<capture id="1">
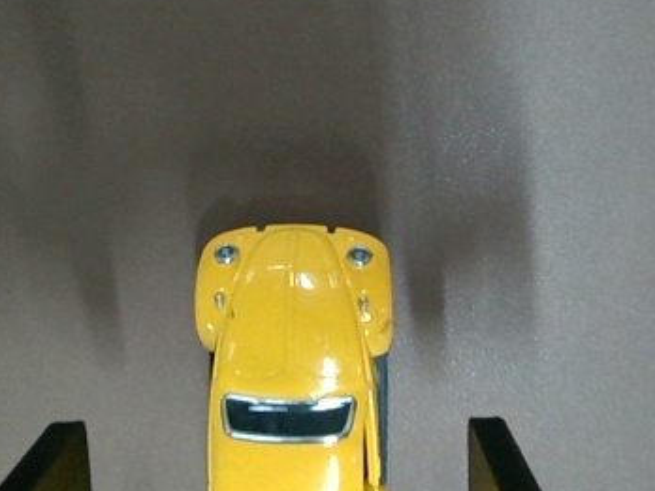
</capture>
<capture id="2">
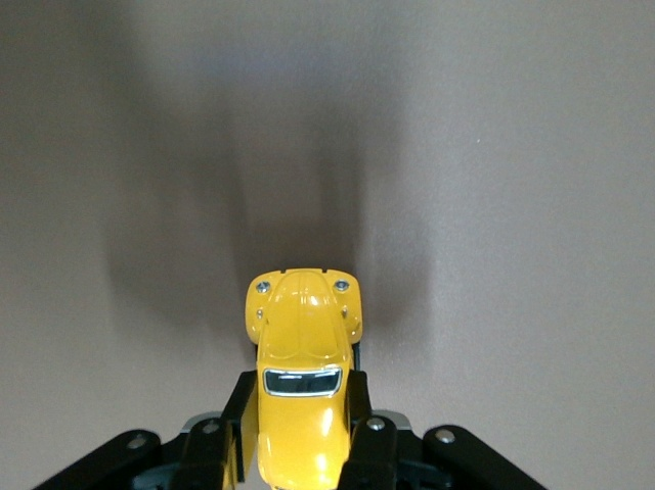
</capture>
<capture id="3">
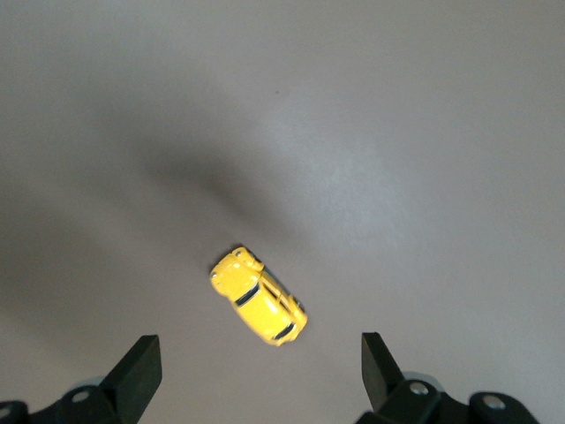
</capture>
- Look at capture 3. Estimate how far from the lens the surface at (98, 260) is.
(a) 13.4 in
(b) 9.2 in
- a
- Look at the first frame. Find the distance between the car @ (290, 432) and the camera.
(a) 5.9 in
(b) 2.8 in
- a
